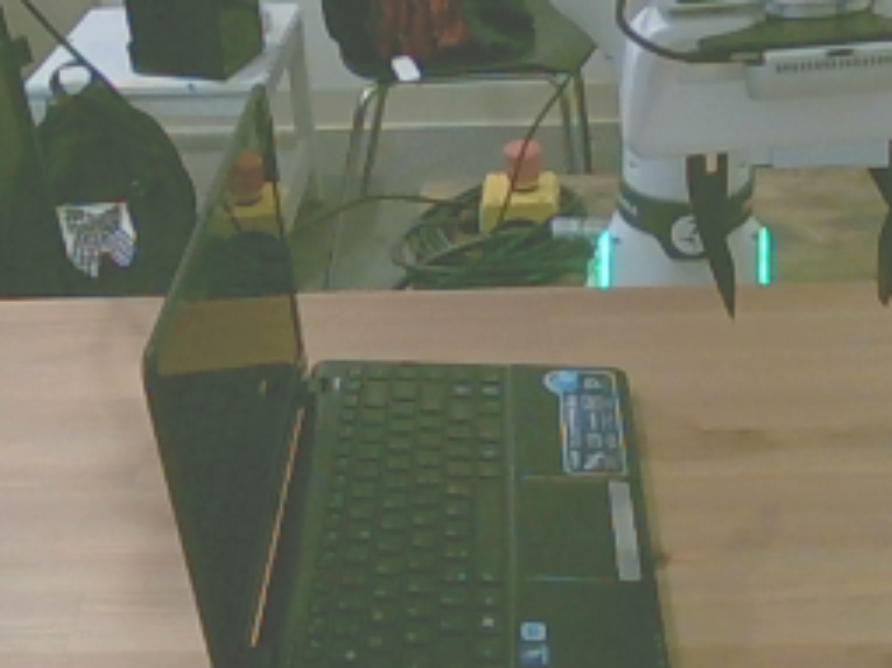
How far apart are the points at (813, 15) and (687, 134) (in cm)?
8.5
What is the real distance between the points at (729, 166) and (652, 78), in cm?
6.6
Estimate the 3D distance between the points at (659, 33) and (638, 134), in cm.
5.4
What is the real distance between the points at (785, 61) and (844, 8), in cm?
4.0
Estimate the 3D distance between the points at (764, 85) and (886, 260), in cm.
12.4
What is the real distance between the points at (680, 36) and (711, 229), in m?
0.11
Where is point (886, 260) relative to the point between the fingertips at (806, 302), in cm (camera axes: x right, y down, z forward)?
3.8, -2.1, -2.4
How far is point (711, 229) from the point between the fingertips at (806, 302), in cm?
7.6
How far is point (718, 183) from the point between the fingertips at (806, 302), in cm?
9.3
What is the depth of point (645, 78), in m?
0.68
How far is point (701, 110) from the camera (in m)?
0.69
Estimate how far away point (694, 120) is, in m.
0.70
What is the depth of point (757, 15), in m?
0.67
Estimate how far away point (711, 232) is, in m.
0.73
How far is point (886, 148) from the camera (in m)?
0.72
